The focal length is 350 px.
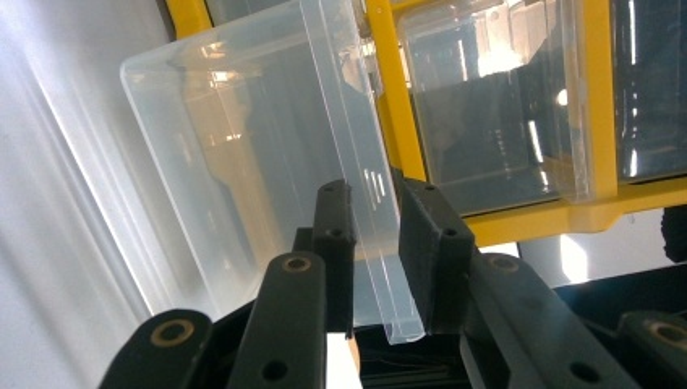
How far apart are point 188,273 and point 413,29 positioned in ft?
0.54

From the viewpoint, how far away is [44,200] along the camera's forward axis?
0.364 ft

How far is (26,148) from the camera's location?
0.11 m

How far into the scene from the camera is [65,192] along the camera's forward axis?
0.12 meters

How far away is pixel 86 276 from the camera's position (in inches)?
4.70

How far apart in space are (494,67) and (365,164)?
0.428 ft

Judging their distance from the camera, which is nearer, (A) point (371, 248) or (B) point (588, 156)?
(A) point (371, 248)

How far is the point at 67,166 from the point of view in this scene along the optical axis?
0.12m

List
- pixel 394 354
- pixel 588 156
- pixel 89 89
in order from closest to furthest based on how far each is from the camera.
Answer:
pixel 89 89, pixel 588 156, pixel 394 354

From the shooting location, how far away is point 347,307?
0.266 feet

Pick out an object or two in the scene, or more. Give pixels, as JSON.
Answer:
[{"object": "clear empty drawer", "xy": [242, 162]}]

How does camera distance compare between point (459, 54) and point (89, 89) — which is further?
point (459, 54)

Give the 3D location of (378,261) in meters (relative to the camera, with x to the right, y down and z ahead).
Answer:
(0.010, 0.020, 0.102)

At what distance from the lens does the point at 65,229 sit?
4.56 inches

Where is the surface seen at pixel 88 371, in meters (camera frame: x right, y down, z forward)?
(-0.083, 0.058, 0.113)

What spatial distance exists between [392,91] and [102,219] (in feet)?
0.46

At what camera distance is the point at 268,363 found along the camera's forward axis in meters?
0.05

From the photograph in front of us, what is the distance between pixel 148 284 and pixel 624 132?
24.3 cm
